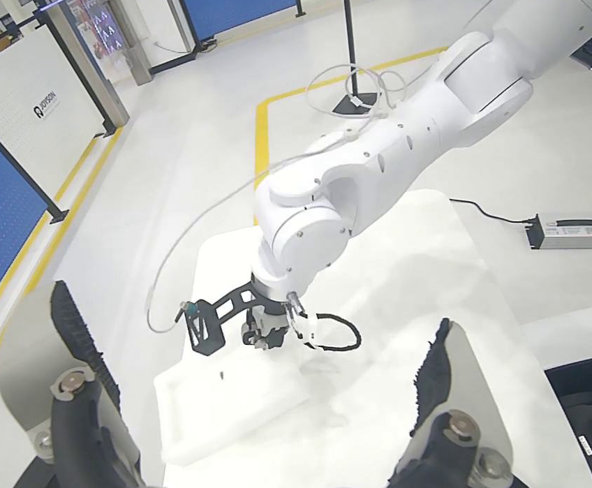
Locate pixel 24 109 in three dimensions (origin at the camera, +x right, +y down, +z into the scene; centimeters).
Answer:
(-209.9, -106.9, 244.6)

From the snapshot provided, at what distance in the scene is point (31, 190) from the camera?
2.34m

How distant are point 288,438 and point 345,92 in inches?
110.08

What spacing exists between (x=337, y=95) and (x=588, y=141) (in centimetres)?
164.7

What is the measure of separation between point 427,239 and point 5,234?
2.60m

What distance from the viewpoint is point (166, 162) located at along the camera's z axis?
109.91 inches

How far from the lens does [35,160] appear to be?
2477 millimetres

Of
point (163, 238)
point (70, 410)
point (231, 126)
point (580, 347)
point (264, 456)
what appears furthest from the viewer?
point (231, 126)

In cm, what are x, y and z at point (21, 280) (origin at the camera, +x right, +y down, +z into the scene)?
(-192.2, 22.8, 208.1)

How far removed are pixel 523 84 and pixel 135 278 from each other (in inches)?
74.57

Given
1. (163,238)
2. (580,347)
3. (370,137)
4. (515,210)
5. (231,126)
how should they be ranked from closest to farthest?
(370,137), (580,347), (515,210), (163,238), (231,126)

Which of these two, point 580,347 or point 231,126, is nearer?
point 580,347

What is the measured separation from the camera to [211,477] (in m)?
0.46

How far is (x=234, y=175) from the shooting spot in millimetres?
2360

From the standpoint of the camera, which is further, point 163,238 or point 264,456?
point 163,238

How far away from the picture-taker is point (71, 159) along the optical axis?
2.92 metres

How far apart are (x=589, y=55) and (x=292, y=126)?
189.0cm

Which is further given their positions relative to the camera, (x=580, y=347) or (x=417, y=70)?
(x=417, y=70)

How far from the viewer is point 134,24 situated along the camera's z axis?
429.9 centimetres

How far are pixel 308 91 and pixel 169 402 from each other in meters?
2.95

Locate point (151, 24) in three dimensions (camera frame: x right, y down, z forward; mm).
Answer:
(-1816, -2763, 4339)

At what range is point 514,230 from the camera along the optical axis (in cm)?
152.0

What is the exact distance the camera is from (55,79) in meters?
2.87
